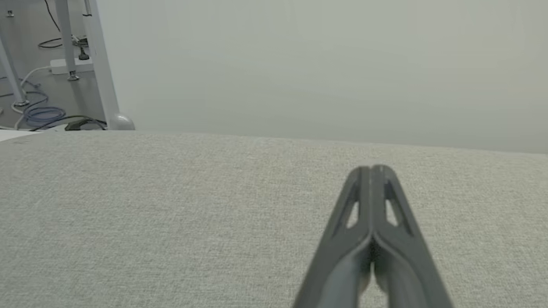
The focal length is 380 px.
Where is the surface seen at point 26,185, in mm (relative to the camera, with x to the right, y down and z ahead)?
(-217, 28, 388)

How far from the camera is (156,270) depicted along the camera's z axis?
0.934 feet

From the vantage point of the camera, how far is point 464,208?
32.5 cm

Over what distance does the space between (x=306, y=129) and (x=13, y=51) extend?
1.701m

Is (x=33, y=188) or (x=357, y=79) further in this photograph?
(x=357, y=79)

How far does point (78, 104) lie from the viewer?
1419 mm

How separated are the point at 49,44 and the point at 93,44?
1.465 m

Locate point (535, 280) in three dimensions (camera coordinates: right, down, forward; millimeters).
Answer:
(193, 95, 250)

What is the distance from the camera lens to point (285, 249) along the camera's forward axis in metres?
0.293

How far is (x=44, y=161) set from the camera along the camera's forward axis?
1.398 feet

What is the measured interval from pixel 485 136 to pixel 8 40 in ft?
7.028

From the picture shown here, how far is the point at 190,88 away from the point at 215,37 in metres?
0.109

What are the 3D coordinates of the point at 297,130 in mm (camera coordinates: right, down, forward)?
(46, -45, 718)

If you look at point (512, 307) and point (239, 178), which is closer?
point (512, 307)

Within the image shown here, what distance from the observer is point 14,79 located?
1.355 metres

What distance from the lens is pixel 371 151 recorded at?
0.436 metres

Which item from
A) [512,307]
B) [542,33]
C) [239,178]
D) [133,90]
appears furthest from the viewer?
[133,90]

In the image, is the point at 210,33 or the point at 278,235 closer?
the point at 278,235

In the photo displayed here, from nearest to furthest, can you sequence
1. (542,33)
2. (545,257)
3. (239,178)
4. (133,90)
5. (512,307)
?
(512,307) → (545,257) → (239,178) → (542,33) → (133,90)

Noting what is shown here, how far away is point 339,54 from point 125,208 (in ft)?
1.380

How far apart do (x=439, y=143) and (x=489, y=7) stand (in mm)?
251

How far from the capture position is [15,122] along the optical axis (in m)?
1.308

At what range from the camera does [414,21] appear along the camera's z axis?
57.3cm
